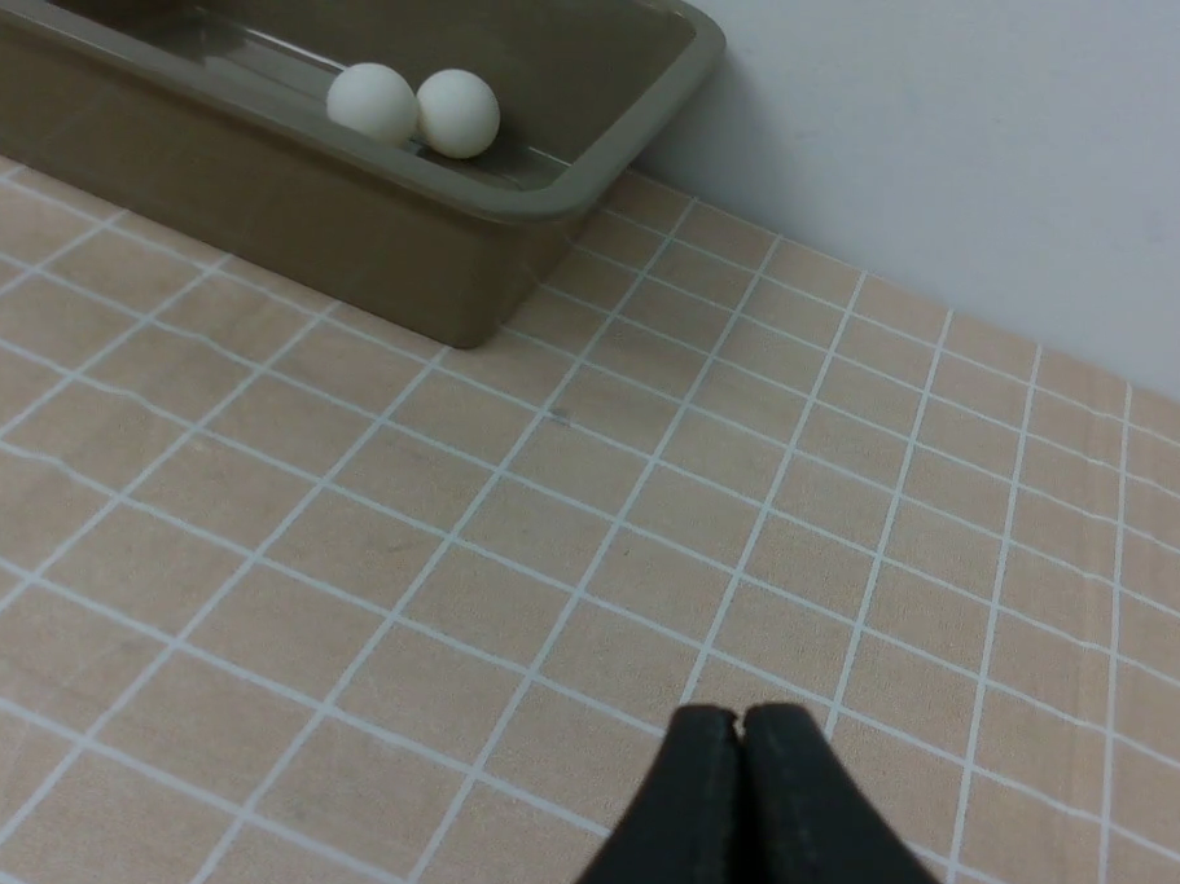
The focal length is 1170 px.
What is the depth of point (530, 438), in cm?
45.7
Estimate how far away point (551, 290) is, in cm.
52.8
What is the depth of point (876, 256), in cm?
61.6
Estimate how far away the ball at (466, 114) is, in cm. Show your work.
Real size ~ 3.7 cm
Opposite edges: (420, 114), (499, 114)
Apparent size = 499 - 420 = 79 px
Depth = focal length * real size / apparent size = 1170 * 3.7 / 79 = 54.8 cm
